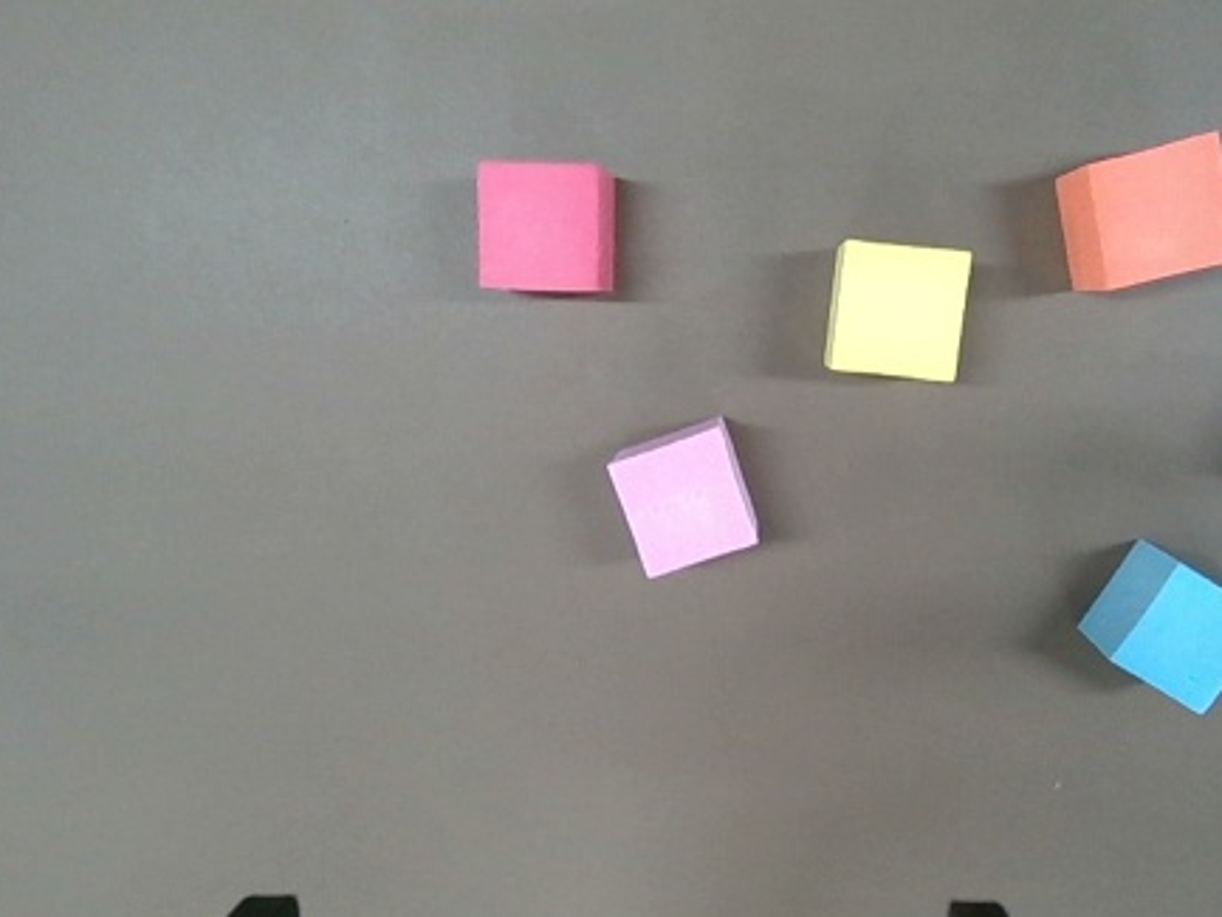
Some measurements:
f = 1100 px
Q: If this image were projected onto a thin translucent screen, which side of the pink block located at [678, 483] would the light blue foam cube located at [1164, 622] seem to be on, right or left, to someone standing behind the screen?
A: Left.
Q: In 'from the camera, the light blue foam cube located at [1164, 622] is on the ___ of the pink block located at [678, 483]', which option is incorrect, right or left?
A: Left.
